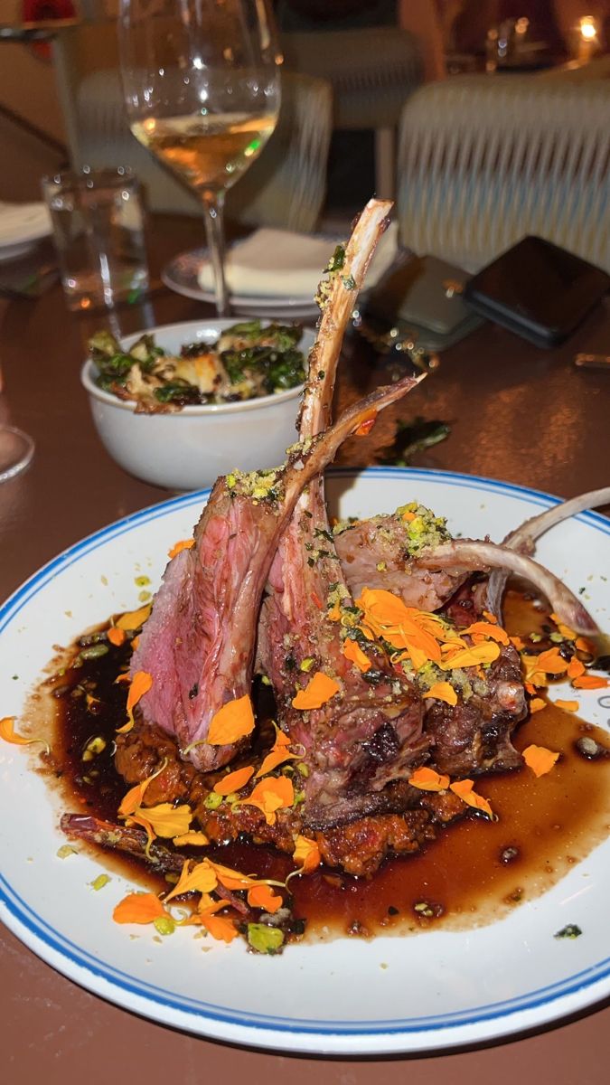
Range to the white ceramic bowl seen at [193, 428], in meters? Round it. approx. 0.72 m
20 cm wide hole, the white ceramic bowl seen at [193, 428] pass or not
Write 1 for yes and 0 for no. 1
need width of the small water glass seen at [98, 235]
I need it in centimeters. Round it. approx. 6 cm
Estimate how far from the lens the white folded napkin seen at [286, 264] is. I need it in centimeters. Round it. approx. 96 cm
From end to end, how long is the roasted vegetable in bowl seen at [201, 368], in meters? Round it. approx. 0.11 m
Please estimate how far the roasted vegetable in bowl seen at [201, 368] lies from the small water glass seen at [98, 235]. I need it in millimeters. approx. 283 mm
